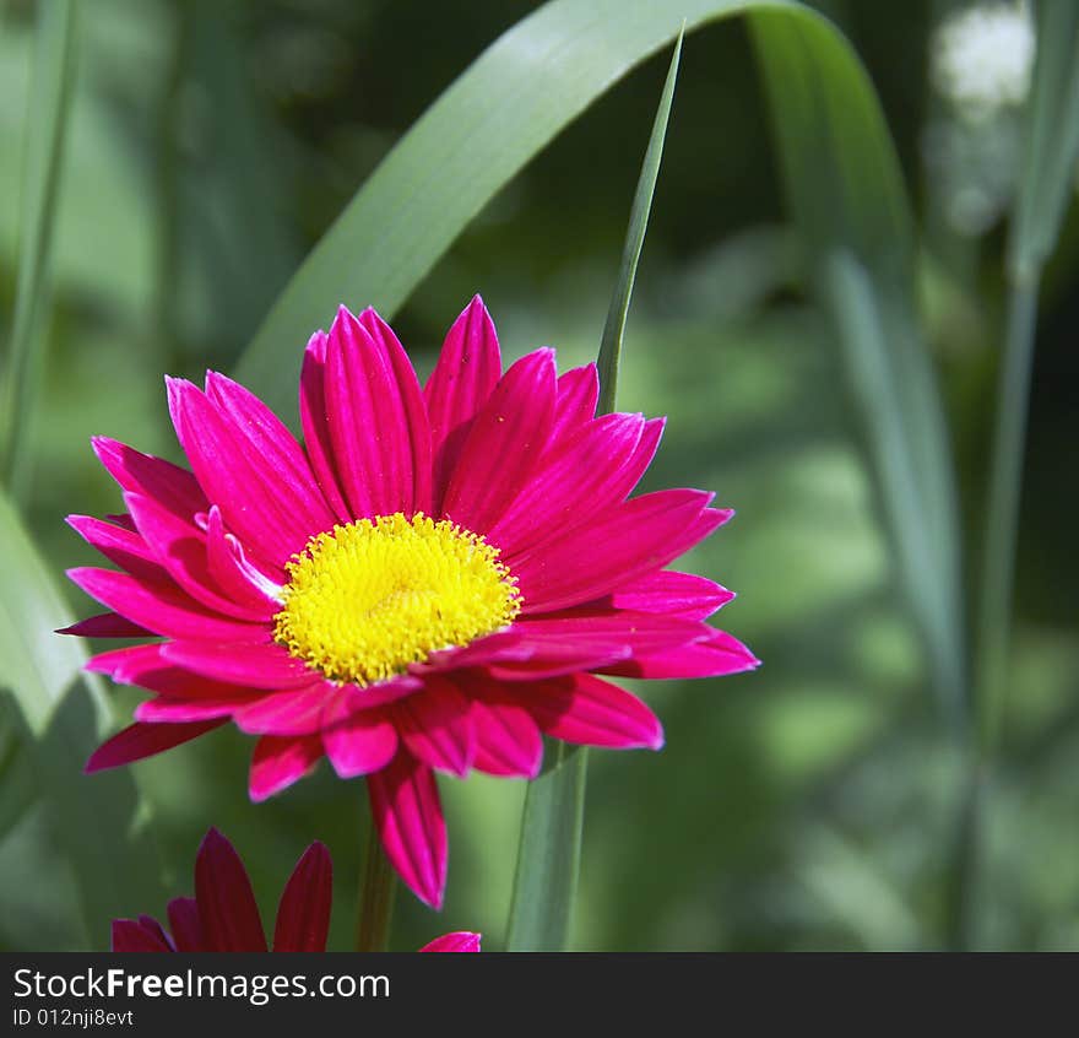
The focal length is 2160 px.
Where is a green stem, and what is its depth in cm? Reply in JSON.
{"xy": [997, 596], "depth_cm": 26.0}
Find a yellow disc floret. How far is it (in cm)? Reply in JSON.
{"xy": [391, 595], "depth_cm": 19.0}
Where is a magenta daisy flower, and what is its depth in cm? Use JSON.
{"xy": [401, 577], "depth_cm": 19.1}
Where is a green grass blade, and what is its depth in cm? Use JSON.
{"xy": [568, 769], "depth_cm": 18.4}
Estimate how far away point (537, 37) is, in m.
0.218
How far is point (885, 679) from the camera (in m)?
0.350
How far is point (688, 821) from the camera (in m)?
0.335
